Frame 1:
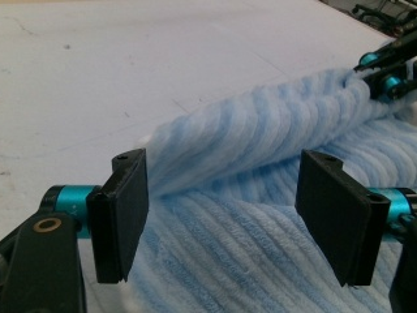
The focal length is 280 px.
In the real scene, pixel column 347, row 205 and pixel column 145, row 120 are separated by 0.156 meters, point to point.
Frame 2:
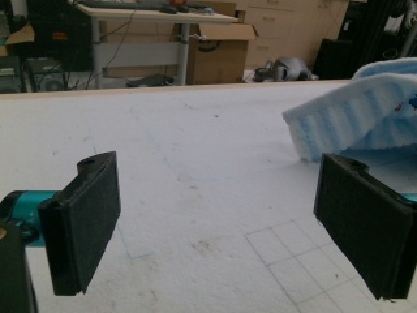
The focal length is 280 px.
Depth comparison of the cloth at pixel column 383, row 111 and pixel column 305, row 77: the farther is pixel column 305, row 77.
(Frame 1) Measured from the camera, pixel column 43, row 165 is 0.156 meters away.
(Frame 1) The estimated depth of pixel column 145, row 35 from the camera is 0.293 meters.
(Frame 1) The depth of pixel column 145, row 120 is 0.203 meters.
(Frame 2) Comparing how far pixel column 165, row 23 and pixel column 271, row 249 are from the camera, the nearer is pixel column 271, row 249.
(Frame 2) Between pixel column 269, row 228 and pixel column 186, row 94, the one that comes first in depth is pixel column 269, row 228.
